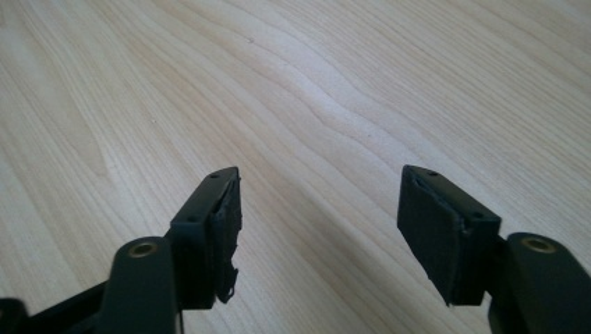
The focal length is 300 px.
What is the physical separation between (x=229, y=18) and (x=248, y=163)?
3.81 inches

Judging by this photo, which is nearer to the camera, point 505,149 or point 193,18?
point 505,149

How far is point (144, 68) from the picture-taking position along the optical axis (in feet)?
0.596

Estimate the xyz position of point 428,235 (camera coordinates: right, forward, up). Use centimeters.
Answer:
(3.7, 8.3, -1.9)

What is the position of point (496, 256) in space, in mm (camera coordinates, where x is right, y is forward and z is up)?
(46, 68, -20)

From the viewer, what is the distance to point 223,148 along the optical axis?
163 mm

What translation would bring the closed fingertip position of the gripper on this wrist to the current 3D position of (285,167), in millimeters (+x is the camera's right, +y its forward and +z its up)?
(-14, 45, 6)

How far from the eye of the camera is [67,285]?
0.148 metres

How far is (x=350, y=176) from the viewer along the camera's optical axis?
0.153 metres

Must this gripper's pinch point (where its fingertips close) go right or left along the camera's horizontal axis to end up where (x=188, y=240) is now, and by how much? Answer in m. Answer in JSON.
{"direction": "left", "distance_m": 0.032}

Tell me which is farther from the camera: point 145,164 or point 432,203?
point 145,164

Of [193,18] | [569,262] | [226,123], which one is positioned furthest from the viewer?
[193,18]

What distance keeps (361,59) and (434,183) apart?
110mm

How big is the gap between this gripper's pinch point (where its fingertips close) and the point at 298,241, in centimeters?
4.5

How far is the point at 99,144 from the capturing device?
0.555ft

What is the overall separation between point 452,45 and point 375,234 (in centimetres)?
11.6

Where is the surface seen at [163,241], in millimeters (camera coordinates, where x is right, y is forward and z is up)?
(-29, 68, -17)

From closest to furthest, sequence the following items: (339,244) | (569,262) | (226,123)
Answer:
1. (569,262)
2. (339,244)
3. (226,123)

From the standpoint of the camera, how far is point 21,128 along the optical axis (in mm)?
177

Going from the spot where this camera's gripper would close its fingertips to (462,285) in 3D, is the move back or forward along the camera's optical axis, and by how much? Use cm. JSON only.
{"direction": "back", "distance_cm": 4.1}

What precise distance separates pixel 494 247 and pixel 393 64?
0.127m

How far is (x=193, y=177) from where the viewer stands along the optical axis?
15.9cm

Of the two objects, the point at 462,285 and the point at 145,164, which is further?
the point at 145,164

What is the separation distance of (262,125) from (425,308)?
0.118 metres

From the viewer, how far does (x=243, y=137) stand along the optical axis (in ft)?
0.538

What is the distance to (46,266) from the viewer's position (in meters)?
0.151

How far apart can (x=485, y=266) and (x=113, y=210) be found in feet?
0.539
